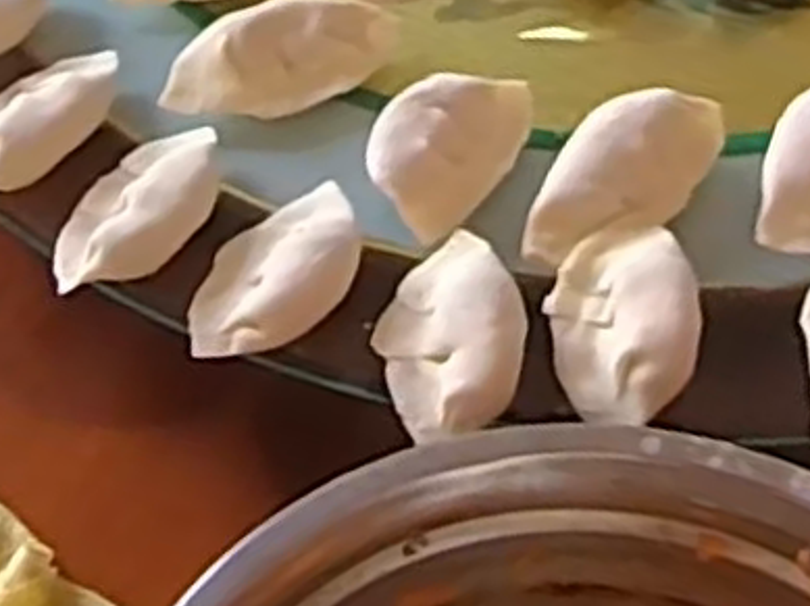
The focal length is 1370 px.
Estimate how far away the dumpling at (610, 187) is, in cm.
42.4
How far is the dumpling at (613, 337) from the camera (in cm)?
39.1
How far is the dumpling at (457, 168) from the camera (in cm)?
43.5
